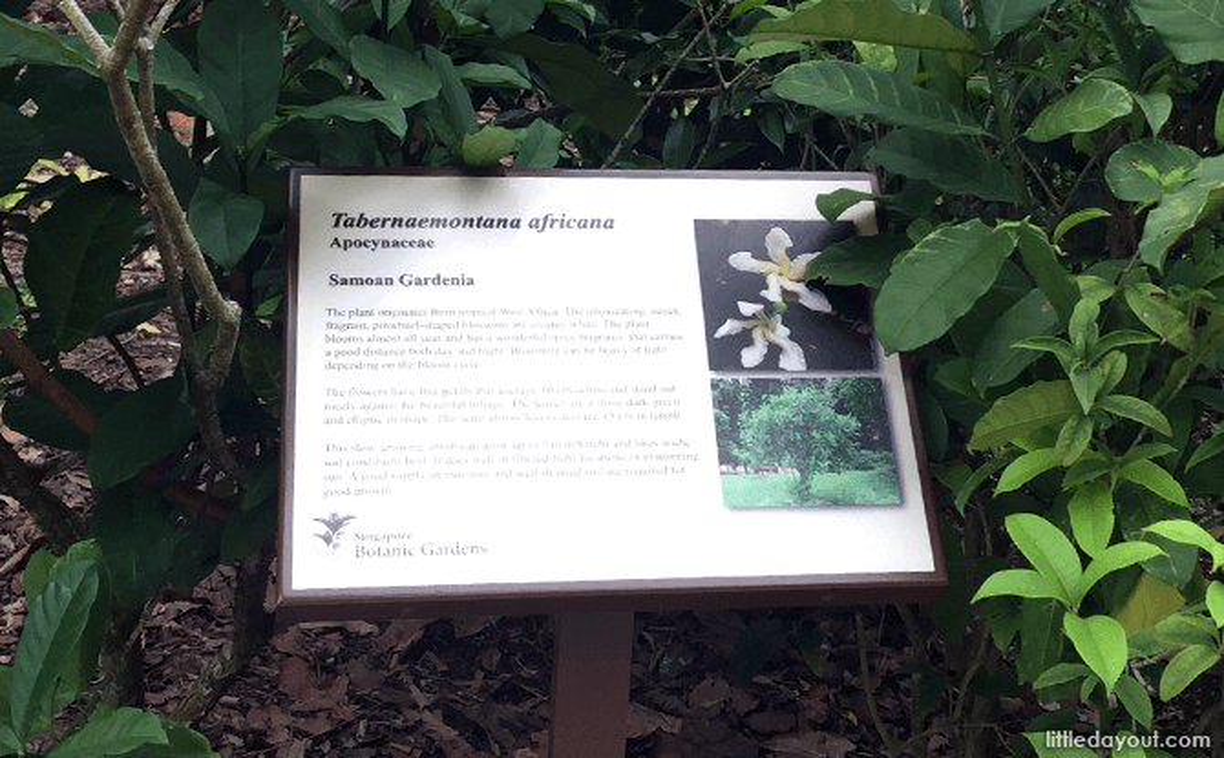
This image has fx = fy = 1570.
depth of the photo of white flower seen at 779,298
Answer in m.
1.095
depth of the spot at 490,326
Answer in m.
1.057
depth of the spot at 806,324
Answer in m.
1.095
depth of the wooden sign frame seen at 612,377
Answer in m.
1.053
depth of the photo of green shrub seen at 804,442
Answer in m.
1.059
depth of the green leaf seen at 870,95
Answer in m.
1.035
